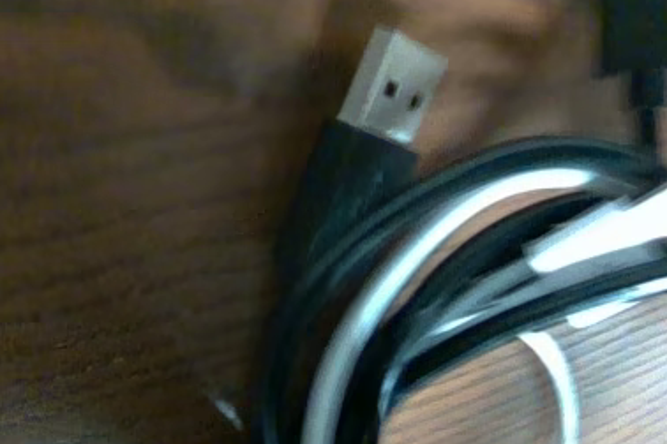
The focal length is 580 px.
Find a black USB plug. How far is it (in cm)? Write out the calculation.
Location: (364, 161)
Edge pixels: (323, 250), (417, 43)
Size in pixels = sqrt((417 - 323)**2 + (250 - 43)**2) = 227 px
Physical size ~ 3.5 cm
Distance = focal length * physical size / size in pixels = 580 * 3.5 / 227 = 8.9 cm
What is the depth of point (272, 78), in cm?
8.2
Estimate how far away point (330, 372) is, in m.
0.091
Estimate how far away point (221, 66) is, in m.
0.078
